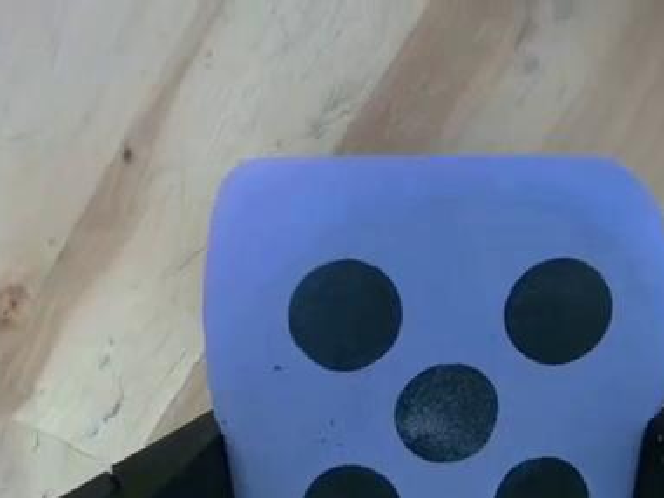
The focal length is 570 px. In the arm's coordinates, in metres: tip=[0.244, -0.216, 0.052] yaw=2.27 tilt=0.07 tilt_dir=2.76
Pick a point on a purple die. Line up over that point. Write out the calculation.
Purple die: pixel (441, 375)
Where the gripper would land: (431, 417)
Gap right in the image ~ -0.001 m
Gap up in the image ~ 0.016 m
Image right, in the arm's axes = (cos(yaw), sin(yaw)) = (cos(2.27), sin(2.27)) = (-0.644, 0.765)
Image up, in the arm's axes = (-sin(yaw), cos(yaw)) = (-0.765, -0.644)
Move = gap right * image right + gap up * image up = -0.001 * (-0.644, 0.765) + 0.016 * (-0.765, -0.644) = (-0.012, -0.011) m
Goal = tip + move = (0.244, -0.216) + (-0.012, -0.011) = (0.232, -0.227) m
Length of the move = sqrt((-0.012)**2 + (-0.011)**2) = 0.016 m
Lined up before moving (within 0.02 m)? 0.016 < 0.02, so yes
